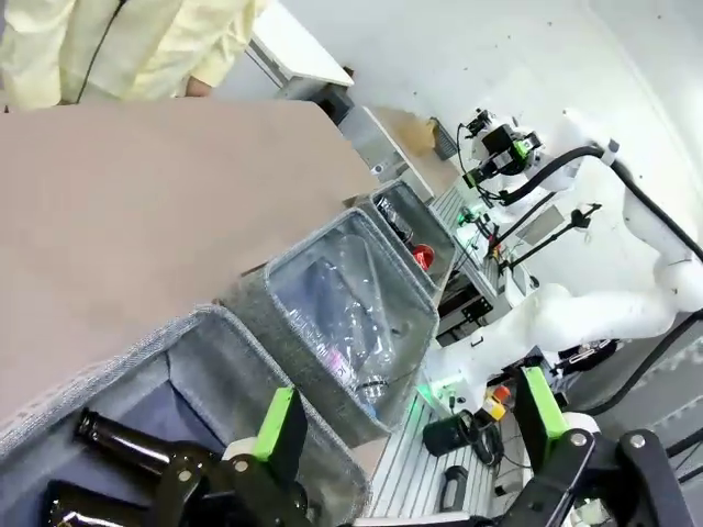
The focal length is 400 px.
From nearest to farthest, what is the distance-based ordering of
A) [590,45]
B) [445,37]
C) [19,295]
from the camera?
[19,295]
[590,45]
[445,37]

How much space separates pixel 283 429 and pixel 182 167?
1.528 ft

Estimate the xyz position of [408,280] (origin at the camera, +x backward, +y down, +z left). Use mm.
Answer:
(-615, -5, -76)

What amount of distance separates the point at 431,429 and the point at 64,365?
75.5 cm

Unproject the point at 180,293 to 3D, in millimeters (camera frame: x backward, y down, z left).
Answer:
(-384, 10, 186)

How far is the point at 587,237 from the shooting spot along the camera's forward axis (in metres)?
2.961

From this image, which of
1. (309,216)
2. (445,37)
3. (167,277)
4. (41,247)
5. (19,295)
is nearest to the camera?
(19,295)

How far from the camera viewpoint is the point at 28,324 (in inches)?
9.33

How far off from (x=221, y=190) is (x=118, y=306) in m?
0.252

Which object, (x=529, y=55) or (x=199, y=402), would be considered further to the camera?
(x=529, y=55)

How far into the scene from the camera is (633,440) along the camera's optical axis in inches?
3.33

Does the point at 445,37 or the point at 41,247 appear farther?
the point at 445,37

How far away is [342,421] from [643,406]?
8.830ft

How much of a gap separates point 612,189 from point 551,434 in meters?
3.462

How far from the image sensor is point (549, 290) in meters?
0.810

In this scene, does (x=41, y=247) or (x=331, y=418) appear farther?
(x=331, y=418)

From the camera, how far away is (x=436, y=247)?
94.5 cm

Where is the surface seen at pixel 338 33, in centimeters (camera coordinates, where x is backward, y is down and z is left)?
(-286.0, -209.0, 17.3)

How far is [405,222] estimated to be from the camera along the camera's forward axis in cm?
94.5

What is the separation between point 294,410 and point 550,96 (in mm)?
3467

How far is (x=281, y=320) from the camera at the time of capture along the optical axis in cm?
35.7

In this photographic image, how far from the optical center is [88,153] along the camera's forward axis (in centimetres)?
35.8

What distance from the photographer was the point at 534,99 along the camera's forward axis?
2.826 meters
